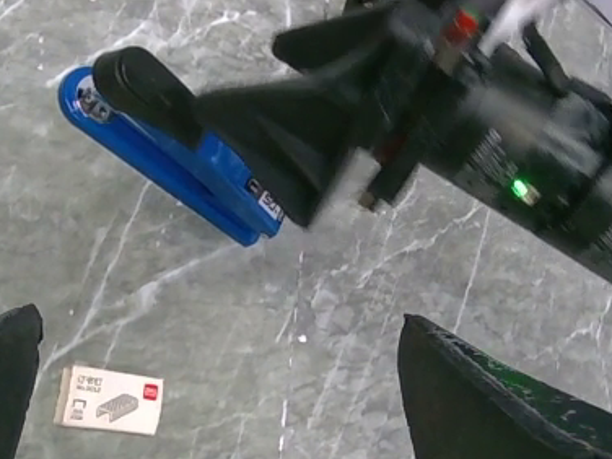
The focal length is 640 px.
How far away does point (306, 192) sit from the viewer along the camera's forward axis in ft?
0.914

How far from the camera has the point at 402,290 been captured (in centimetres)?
51.3

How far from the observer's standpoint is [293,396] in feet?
1.400

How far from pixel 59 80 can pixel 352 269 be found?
24.4cm

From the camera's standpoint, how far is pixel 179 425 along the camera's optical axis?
36.9 cm

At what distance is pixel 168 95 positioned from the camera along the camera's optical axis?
32.5 centimetres

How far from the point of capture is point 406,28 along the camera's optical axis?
0.211 meters

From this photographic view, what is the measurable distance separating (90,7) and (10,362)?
0.299m

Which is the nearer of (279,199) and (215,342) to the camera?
(279,199)

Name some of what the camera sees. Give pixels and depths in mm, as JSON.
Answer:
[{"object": "stapler", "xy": [171, 163], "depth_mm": 379}, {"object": "small tan-and-white box", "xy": [109, 401], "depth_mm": 325}]

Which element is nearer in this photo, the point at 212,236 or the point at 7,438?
the point at 7,438

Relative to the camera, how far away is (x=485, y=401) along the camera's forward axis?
0.097 metres

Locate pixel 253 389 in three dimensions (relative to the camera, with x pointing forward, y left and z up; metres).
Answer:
(0.406, 0.034, -0.103)

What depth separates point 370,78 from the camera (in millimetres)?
232

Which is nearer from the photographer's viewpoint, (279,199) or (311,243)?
(279,199)

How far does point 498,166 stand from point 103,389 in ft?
0.728

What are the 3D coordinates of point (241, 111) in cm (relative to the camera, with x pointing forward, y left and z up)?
(27.4, 2.8, 5.1)

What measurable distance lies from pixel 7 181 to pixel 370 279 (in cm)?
27.2
